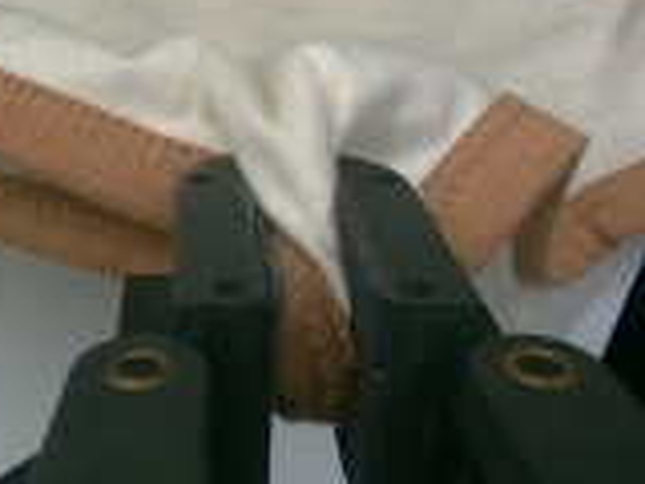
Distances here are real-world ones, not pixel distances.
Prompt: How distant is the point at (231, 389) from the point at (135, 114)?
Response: They're about 6.2 cm apart.

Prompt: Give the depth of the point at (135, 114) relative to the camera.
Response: Maybe 13.0 cm.

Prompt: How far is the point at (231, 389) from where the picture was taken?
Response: 8.1 cm, roughly.

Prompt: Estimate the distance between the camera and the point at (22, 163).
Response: Looks like 12.1 cm.

